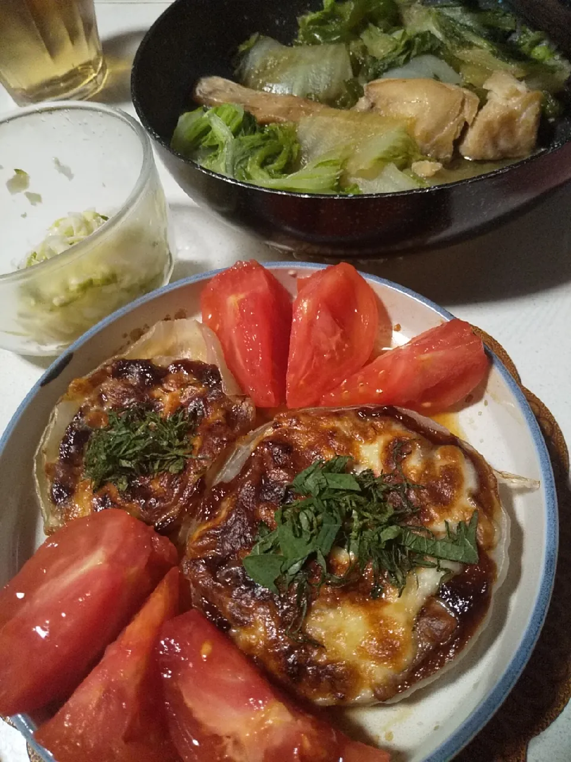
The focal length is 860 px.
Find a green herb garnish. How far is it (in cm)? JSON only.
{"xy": [350, 530], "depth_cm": 25.2}
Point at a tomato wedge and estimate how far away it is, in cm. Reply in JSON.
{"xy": [419, 372], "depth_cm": 28.6}
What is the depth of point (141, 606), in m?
0.259
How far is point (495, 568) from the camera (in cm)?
25.1
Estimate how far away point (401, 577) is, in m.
0.245
